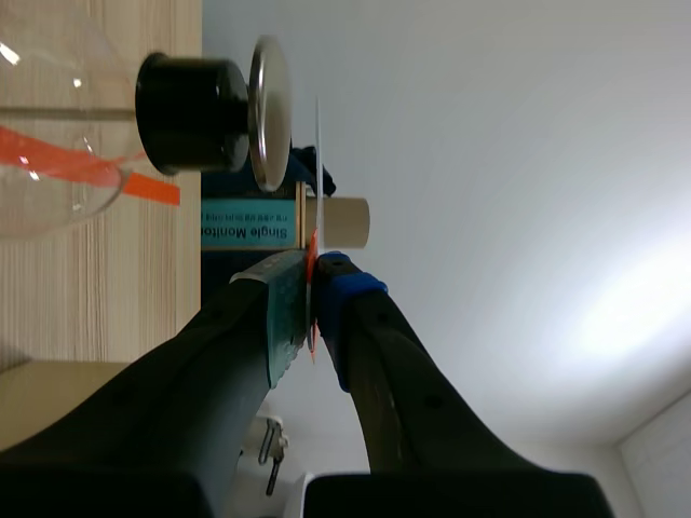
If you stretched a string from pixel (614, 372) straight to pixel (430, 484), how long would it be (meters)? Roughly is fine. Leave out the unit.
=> 2.19
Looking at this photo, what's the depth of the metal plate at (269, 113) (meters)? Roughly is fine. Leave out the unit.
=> 0.14
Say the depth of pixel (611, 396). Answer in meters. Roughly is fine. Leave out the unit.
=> 2.01
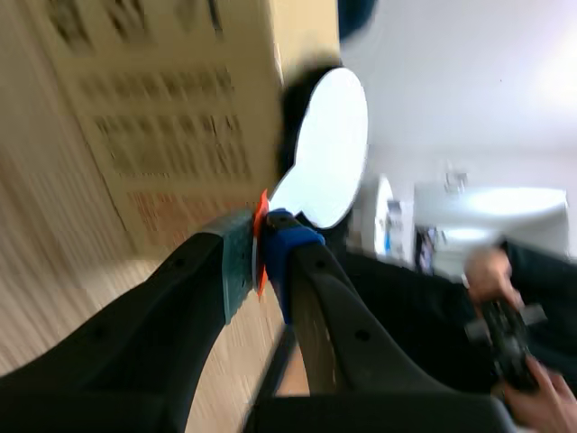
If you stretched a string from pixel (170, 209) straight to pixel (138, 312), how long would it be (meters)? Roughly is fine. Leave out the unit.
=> 0.11
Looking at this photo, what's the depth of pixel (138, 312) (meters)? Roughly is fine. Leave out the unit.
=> 0.07
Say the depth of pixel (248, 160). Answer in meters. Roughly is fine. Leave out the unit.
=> 0.14
